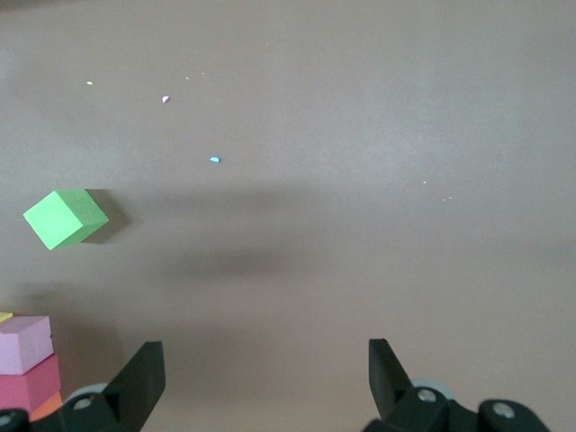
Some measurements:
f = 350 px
Operator: am i right that pixel (482, 24) is further from camera than pixel (204, 366)
Robot: no
Operator: Give an estimate of the distance between pixel (280, 152) and pixel (204, 366). Report lengths in cm. Round it. Answer in a sentence.
Robot: Taking depth into account, pixel (280, 152) and pixel (204, 366) are 34 centimetres apart.
Operator: Looking at this photo, what's the depth of pixel (150, 96) in cm? Round it. Answer in a sentence.
Robot: Along the camera's viewing axis, pixel (150, 96) is 48 centimetres out.
Operator: What's the z-distance of pixel (129, 85) from the camera in cm? Round it. Answer in a sentence.
Robot: The camera is separated from pixel (129, 85) by 48 centimetres.
